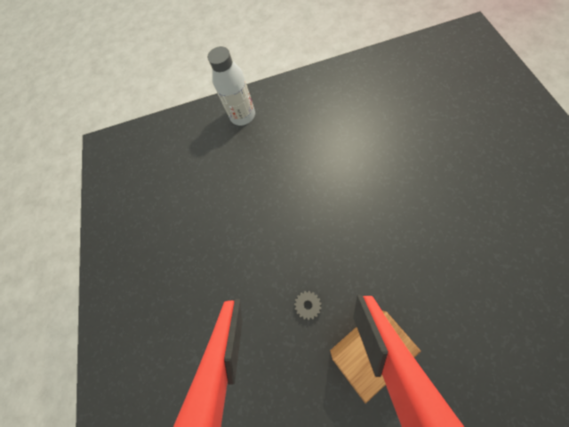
lens-to-bottle at [230, 86] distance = 0.34 meters
the block at [359, 364] camera distance = 0.24 meters
pixel [217, 260] camera range = 0.34 meters
closer to camera (the gear at [304, 310] vs pixel [414, 153]) = the gear at [304, 310]
